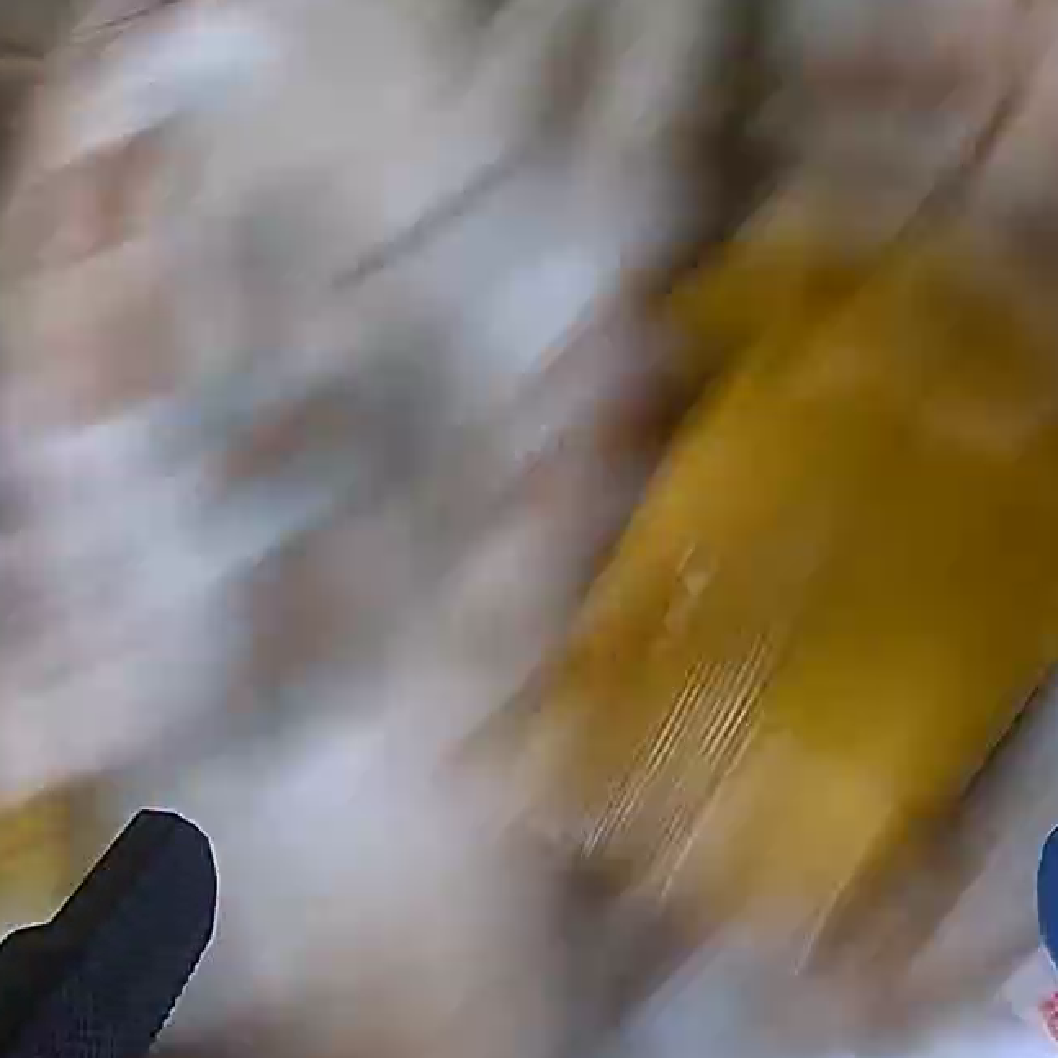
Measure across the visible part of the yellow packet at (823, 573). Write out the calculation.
Actual span ≈ 5.5 cm
Edges: (661, 465), (1024, 708)
Apparent span = √((1024 - 661)² + (708 - 465)²) = 437 px
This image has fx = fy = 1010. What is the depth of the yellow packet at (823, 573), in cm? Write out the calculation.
Distance = focal length · actual span / apparent span = 1010 · 5.5 / 437 = 12.7 cm
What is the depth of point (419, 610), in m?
0.20
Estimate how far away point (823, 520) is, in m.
0.12
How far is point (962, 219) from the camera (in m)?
0.13
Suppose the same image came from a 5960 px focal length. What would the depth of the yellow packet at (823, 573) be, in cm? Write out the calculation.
Distance = focal length · actual span / apparent span = 5960 · 5.5 / 437 = 75.0 cm
